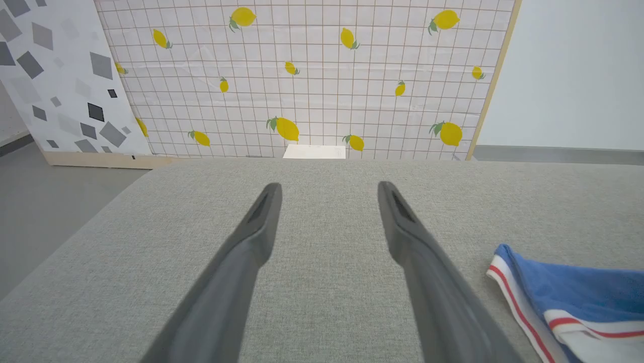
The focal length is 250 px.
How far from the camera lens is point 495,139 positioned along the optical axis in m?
1.06

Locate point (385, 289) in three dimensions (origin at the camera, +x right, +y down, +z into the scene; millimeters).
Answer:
(54, 98, 203)

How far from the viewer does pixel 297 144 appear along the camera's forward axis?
37.09 inches

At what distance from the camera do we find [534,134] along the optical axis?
40.65 inches

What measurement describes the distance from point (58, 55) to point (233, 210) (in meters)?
1.07

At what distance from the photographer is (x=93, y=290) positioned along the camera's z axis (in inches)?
8.27

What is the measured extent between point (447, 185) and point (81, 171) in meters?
1.48

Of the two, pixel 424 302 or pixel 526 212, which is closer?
pixel 424 302

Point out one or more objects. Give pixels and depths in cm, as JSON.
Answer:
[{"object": "garment", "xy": [568, 297], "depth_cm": 18.0}, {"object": "lemon-print panel", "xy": [312, 75], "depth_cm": 80.2}]

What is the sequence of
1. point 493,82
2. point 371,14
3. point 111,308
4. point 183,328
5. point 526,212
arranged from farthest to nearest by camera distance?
point 493,82 → point 371,14 → point 526,212 → point 111,308 → point 183,328

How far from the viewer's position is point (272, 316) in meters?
0.19

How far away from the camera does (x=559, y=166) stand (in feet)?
1.30

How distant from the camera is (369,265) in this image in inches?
8.78

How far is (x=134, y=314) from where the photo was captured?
0.625 feet

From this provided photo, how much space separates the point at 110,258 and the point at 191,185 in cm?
13.4

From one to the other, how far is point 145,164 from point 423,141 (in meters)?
1.16

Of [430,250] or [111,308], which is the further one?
[111,308]

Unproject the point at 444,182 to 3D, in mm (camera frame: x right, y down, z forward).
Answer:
(170, 14, 338)
